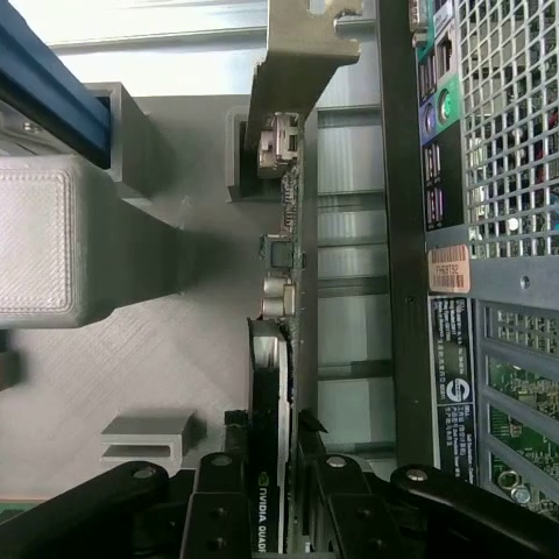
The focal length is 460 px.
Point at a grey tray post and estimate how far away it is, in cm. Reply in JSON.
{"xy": [0, 239], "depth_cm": 7.4}
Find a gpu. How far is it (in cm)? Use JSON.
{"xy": [276, 351], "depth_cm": 13.6}
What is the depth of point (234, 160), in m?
0.18
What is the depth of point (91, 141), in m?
0.16
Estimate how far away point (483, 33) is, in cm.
14.2
